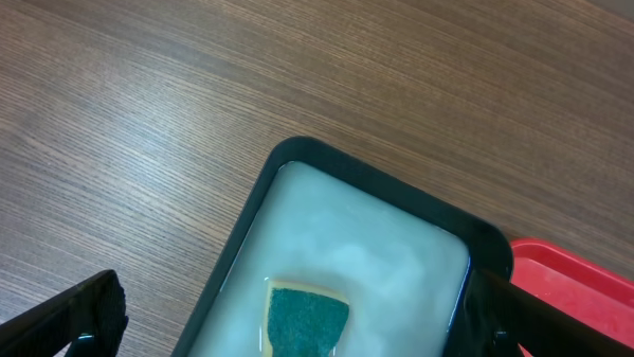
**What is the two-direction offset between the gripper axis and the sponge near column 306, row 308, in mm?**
Right 8 mm, then down 109 mm.

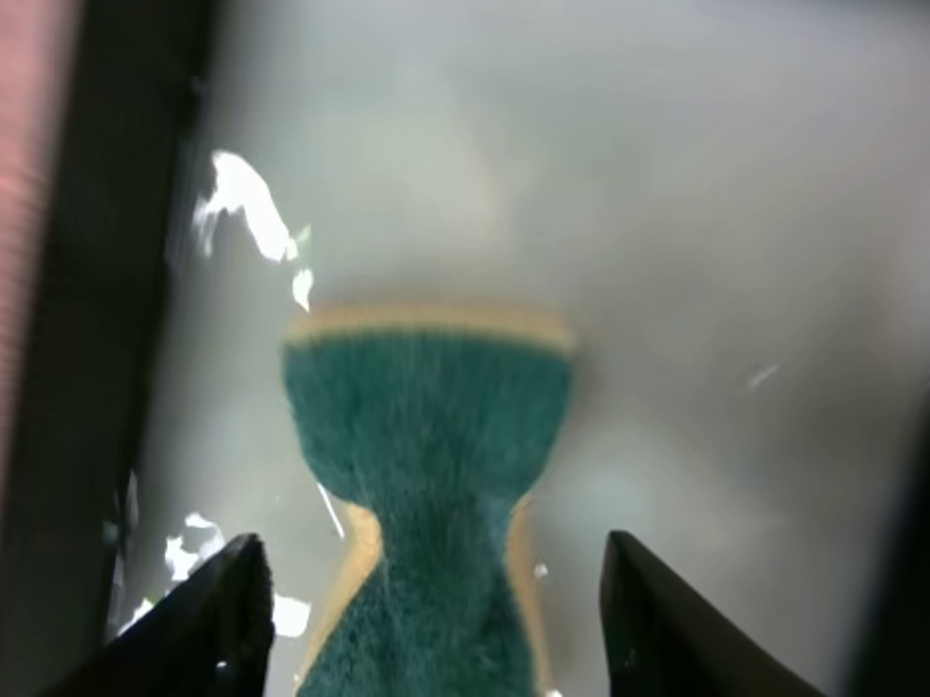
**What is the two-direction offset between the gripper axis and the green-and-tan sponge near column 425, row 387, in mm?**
Left 2 mm, then up 6 mm.

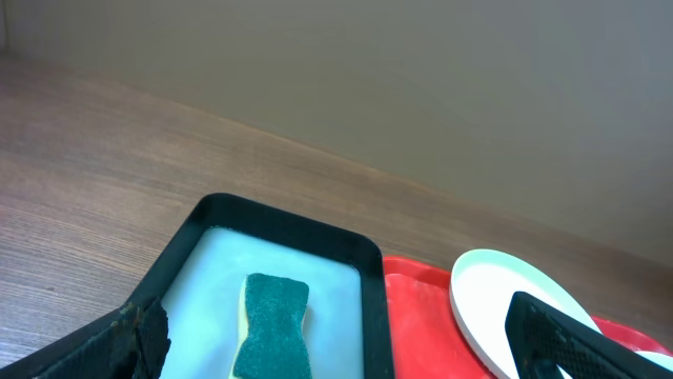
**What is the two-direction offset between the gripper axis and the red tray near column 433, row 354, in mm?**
Right 90 mm, then down 200 mm.

